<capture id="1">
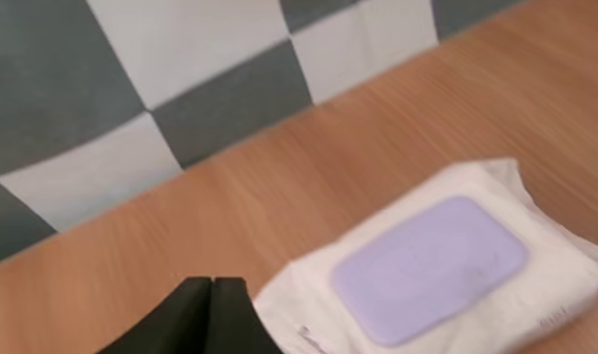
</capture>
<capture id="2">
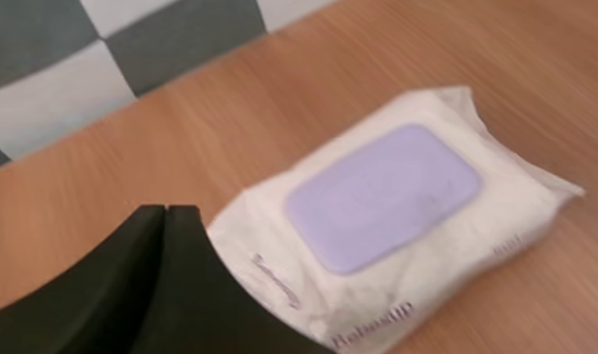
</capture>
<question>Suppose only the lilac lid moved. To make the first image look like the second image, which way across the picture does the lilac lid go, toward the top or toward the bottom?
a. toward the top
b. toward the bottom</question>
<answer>a</answer>
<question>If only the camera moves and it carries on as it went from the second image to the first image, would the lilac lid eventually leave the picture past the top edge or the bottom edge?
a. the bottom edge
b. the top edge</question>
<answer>a</answer>
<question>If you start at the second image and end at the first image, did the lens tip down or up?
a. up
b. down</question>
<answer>a</answer>
